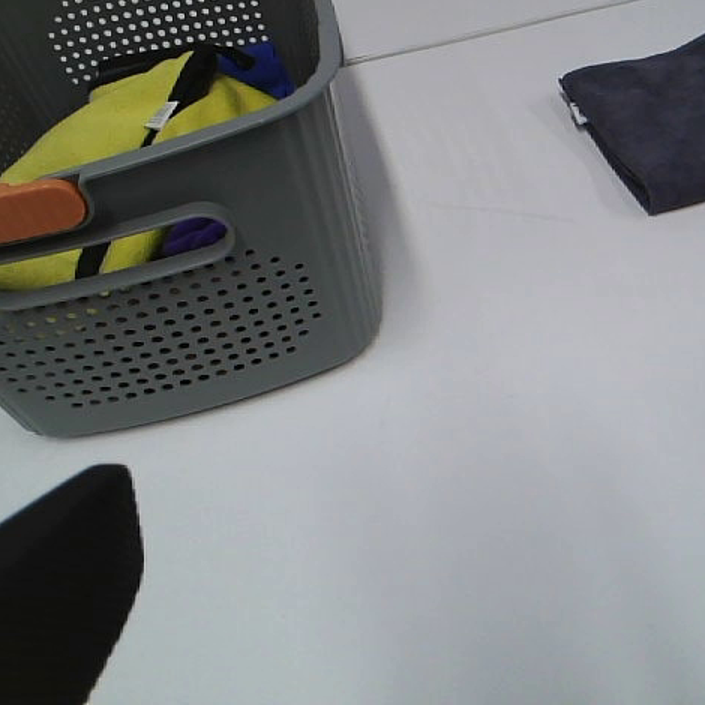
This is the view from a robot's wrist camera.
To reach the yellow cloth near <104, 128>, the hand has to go left.
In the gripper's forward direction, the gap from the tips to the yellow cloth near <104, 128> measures 38.2 cm.
